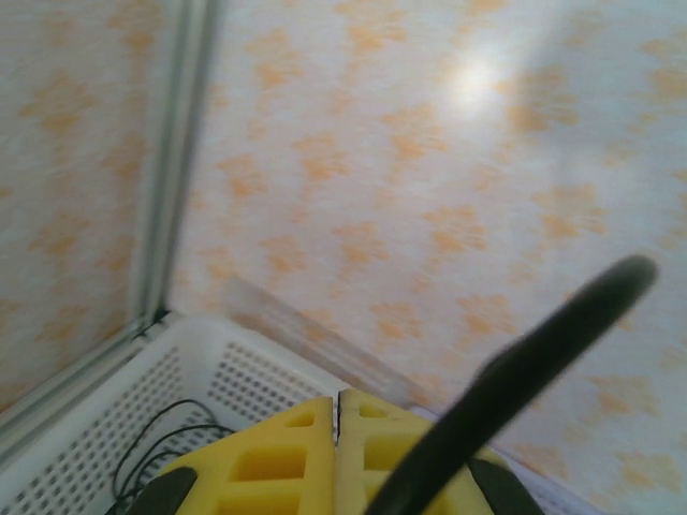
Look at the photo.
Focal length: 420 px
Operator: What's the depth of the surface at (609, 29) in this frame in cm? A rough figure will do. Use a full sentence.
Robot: The surface at (609, 29) sits 28 cm from the camera.
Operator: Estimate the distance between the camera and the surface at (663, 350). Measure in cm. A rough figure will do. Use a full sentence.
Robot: Seen from the camera, the surface at (663, 350) lies at a depth of 36 cm.
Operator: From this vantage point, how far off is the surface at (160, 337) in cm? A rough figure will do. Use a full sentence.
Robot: The camera sees the surface at (160, 337) at a depth of 40 cm.
